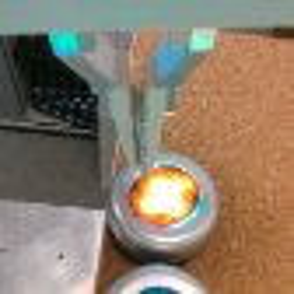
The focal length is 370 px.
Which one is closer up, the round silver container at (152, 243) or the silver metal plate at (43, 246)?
round silver container

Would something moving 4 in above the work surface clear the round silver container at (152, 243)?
Yep.

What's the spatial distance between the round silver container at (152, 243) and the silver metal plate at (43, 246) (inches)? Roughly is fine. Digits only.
20

